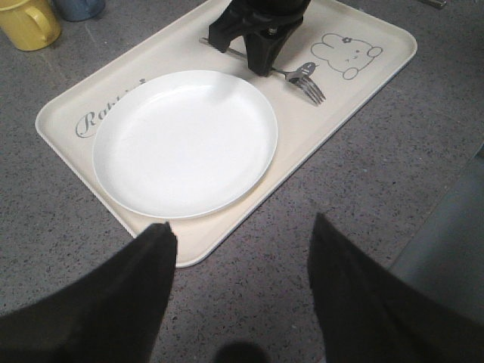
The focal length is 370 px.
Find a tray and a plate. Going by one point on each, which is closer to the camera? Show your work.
Tray: at (336, 33), depth: about 46.0 cm
Plate: at (185, 144), depth: about 38.0 cm
Compare the depths: 38.0 < 46.0
Closer: plate
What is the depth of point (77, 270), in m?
0.319
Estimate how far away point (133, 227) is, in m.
0.331
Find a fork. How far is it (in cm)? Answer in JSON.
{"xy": [298, 77], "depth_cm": 40.2}
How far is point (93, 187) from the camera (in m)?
0.359
